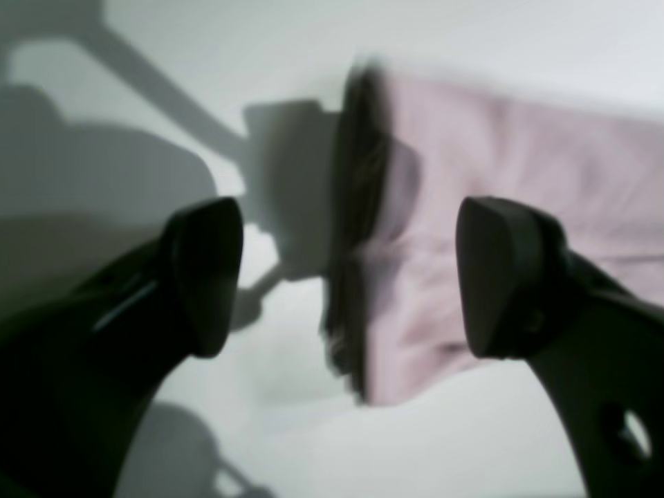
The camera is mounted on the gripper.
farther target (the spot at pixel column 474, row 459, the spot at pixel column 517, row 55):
the spot at pixel column 474, row 459
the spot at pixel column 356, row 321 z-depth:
6.3 inches
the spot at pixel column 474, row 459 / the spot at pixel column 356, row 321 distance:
4.7 inches
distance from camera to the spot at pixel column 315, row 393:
6.7 inches
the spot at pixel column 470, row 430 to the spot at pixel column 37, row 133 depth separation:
2.6 inches
